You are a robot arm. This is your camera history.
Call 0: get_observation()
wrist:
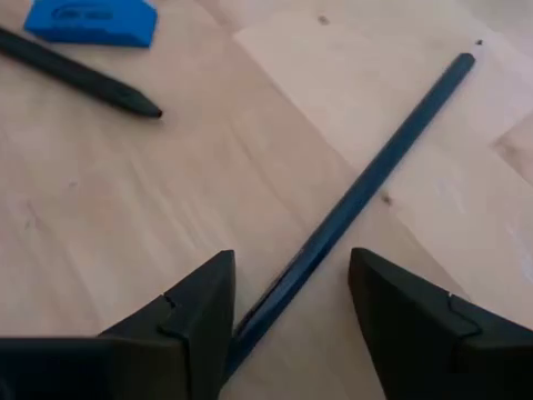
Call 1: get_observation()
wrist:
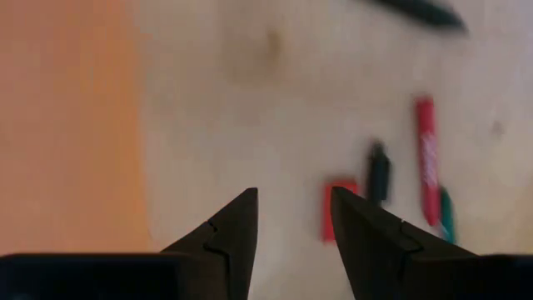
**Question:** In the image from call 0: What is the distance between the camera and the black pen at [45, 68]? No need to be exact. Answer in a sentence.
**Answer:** The z-distance from the camera to the black pen at [45, 68] is 128 millimeters.

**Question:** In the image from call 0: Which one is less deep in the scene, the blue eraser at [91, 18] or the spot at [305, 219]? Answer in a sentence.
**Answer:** The blue eraser at [91, 18] and the spot at [305, 219] differ in depth, and the closer of them is the spot at [305, 219].

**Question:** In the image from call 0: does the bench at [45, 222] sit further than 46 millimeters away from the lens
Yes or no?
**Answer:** yes

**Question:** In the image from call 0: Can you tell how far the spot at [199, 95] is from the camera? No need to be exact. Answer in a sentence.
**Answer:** The spot at [199, 95] lies at roughly 130 millimeters from the camera.

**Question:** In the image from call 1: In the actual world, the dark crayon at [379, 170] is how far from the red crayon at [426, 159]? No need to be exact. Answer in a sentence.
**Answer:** The dark crayon at [379, 170] and the red crayon at [426, 159] are 30 millimeters apart.

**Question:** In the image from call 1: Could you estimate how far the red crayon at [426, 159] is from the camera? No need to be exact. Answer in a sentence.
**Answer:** From where the picture was taken, the red crayon at [426, 159] is about 157 millimeters away.

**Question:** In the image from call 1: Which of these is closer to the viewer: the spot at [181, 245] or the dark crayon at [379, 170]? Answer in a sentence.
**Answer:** Looking at the spot at [181, 245] and the dark crayon at [379, 170], the camera sits closer to the spot at [181, 245].

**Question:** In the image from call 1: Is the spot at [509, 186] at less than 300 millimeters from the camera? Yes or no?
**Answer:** yes

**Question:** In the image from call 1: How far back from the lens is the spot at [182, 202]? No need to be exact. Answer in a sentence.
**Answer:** Measured from the camera, the spot at [182, 202] is 167 millimeters away.

